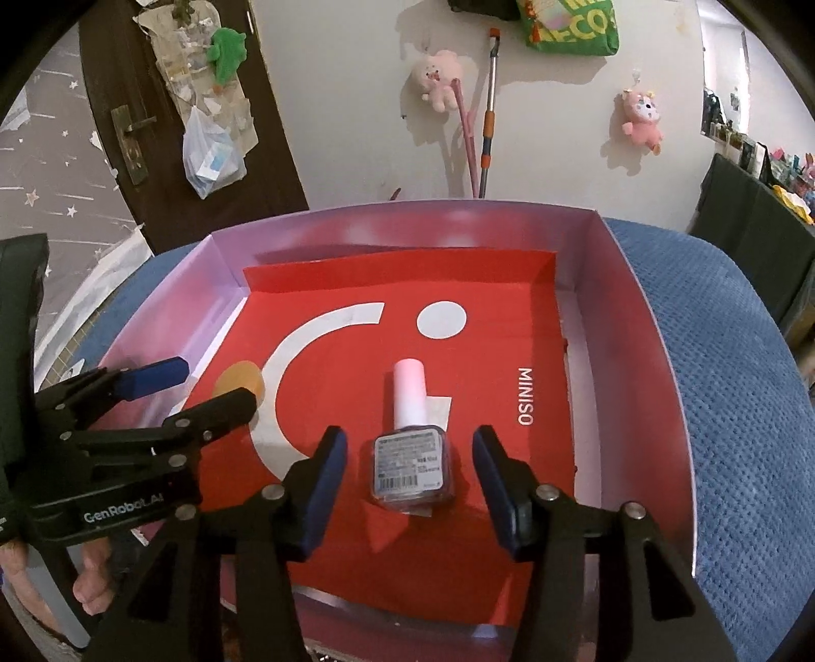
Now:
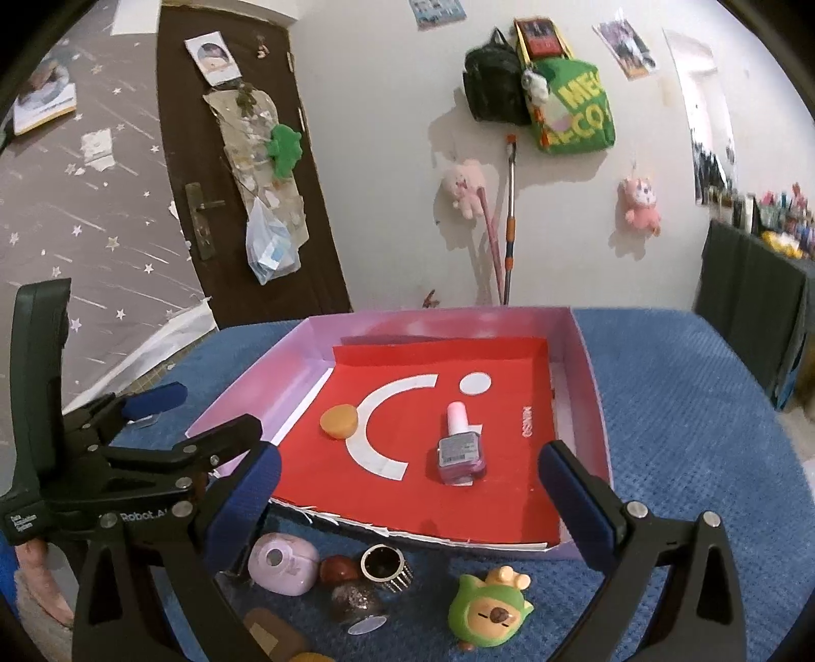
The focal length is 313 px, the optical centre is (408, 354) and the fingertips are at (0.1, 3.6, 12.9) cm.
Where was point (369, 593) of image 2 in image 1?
out of view
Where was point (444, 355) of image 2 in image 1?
[396, 273]
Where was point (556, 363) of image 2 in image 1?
[564, 292]
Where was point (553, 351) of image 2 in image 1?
[561, 273]
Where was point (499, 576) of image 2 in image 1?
out of view
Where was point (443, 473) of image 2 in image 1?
[381, 502]
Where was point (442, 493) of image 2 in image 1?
[382, 526]
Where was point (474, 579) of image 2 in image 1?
out of view
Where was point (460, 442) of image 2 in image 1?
[410, 449]
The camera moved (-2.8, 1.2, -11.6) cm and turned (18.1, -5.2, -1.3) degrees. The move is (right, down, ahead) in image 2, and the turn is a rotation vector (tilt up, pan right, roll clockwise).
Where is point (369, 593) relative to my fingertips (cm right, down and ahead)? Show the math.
Same point in image 1: out of view, so can't triangulate
Estimated depth ≈ 13.9 cm
Right of the camera ≈ -2.3 cm
Down from the camera ≈ 13.6 cm
From the fingertips = (right, down, depth) - fingertips = (-2.3, 13.6, 13.9) - (0.1, 3.6, 12.9) = (-2.4, 10.0, 1.0) cm
Between the fingers? no
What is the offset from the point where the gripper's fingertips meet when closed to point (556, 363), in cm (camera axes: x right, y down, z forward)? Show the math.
Same point in image 1: (564, 292)
Lens distortion: noticeable, but triangulation still works here
With the camera's turn undone = (564, 292) rotated by (-18.1, 5.2, 1.3) degrees = (600, 395)
Parallax in x = 600 - 556 = 44 px
Pixels from centre = 600 - 408 = 192 px
Depth = (focal length × move right - pixels from centre × move ahead) / parallax = (313 × (-2.8) - 192 × (-11.6)) / 44 = (-876.4 - (-2227.2)) / 44 = 1350.8 / 44 = 30.7 cm
Right of the camera ≈ 15.7 cm
Down from the camera ≈ 1.0 cm
From the fingertips = (right, down, depth) - fingertips = (15.7, 1.0, 30.7) - (0.1, 3.6, 12.9) = (15.6, -2.6, 17.8) cm
Between the fingers? no
